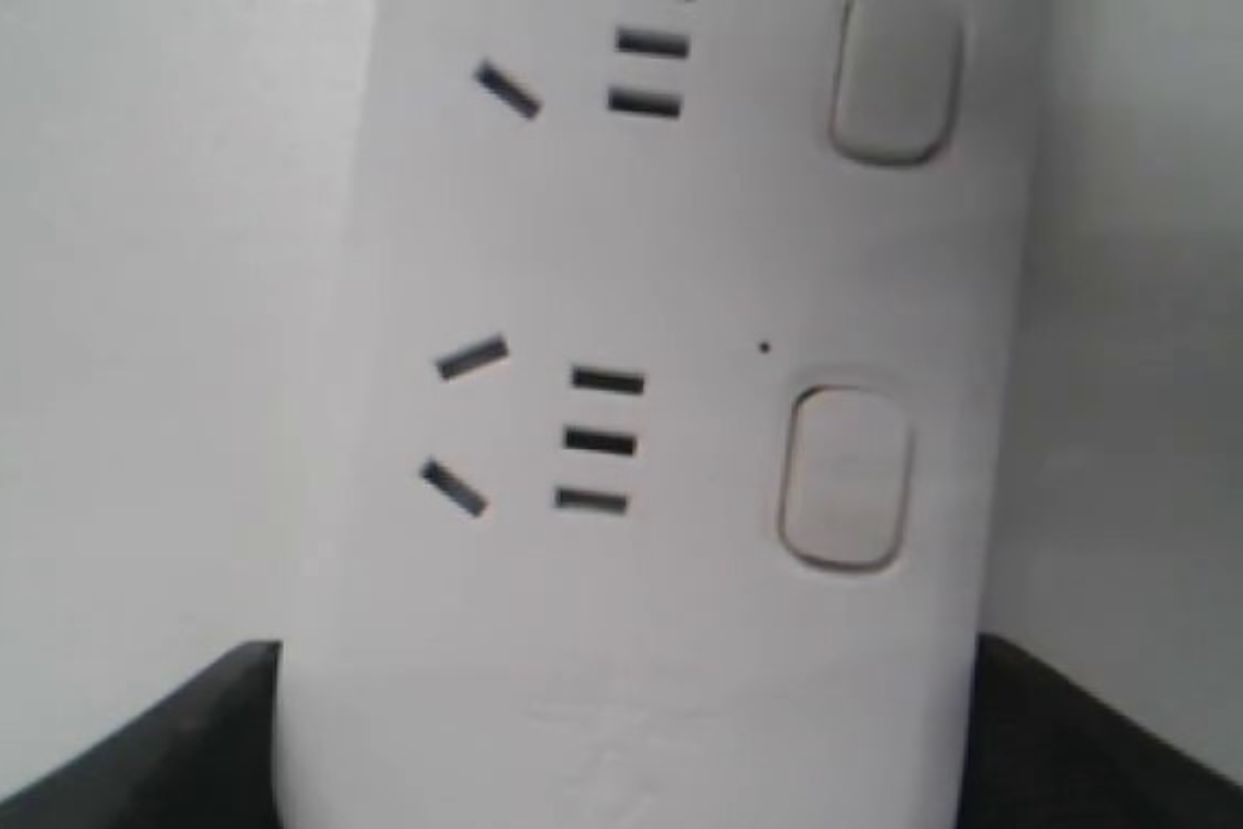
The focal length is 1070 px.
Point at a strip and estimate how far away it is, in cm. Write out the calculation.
Location: (637, 653)
Opposite edges: (347, 423), (991, 496)
Apparent span = sqrt((991 - 347)^2 + (496 - 423)^2) = 648 px
Actual span: about 6.7 cm
Depth = focal length * actual span / apparent span = 1070 * 6.7 / 648 = 11.1 cm
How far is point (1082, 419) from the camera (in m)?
0.144
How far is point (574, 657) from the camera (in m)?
0.108
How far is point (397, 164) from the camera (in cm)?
11.4
